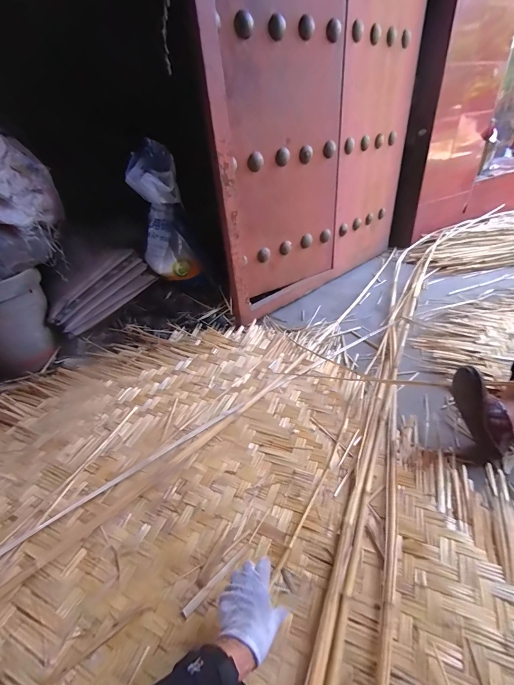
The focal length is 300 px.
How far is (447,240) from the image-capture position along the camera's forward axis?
1769mm

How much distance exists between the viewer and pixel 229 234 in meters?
1.036

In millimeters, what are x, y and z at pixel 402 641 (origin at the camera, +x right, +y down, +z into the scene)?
(229, 471, 479)

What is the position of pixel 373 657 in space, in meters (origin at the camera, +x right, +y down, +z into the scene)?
(0.179, 0.483, 0.465)

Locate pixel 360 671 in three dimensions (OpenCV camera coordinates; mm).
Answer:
(156, 496, 458)

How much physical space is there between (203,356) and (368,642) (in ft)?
2.738

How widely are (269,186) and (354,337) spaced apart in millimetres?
677

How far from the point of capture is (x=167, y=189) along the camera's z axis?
1098 millimetres

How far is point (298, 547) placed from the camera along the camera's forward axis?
60.1cm

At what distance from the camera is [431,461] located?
2.332 ft

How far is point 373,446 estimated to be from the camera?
75.4cm

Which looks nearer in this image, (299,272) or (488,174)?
(299,272)

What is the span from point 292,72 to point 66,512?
1.434 m

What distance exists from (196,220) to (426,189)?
1.329 metres

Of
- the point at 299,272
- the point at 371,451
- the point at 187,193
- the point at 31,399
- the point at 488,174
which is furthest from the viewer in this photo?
the point at 488,174

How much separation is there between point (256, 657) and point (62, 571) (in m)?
0.431

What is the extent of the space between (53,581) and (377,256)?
75.09 inches

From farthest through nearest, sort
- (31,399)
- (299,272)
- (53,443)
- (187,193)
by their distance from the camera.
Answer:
(299,272) → (187,193) → (31,399) → (53,443)

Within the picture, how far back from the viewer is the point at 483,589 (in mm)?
513

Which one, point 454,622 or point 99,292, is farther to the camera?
point 99,292

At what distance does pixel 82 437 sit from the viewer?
0.862 m

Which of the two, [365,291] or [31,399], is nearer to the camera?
[31,399]

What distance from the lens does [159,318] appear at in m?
1.301
